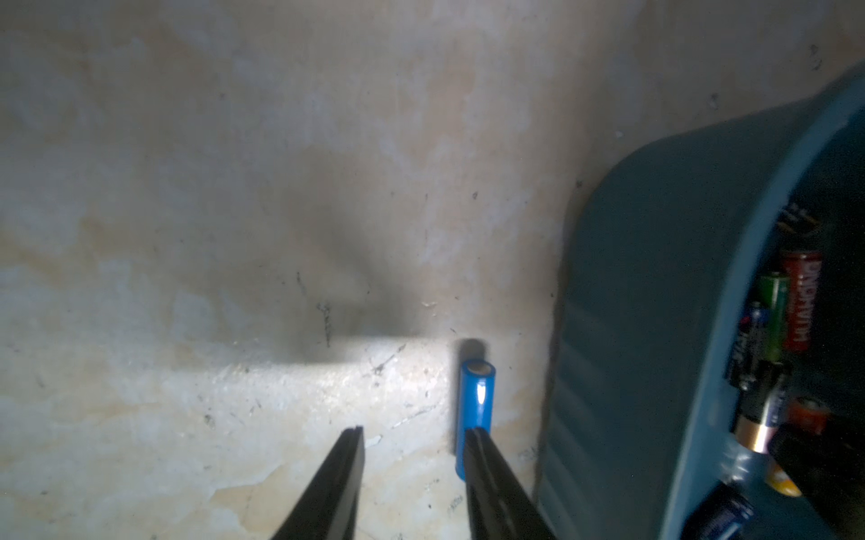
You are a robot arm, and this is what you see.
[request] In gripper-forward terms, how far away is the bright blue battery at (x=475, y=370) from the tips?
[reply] 29 millimetres or so.
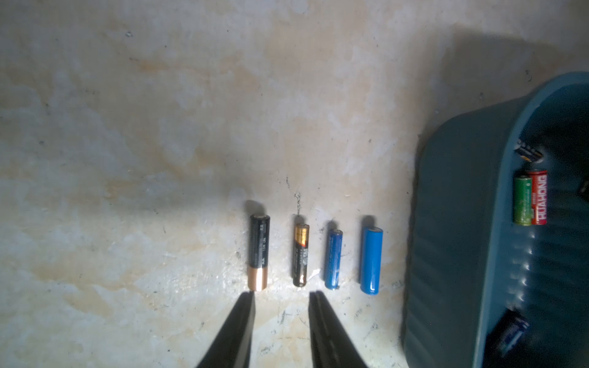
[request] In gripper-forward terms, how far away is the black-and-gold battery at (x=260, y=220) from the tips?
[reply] 49 millimetres or so.
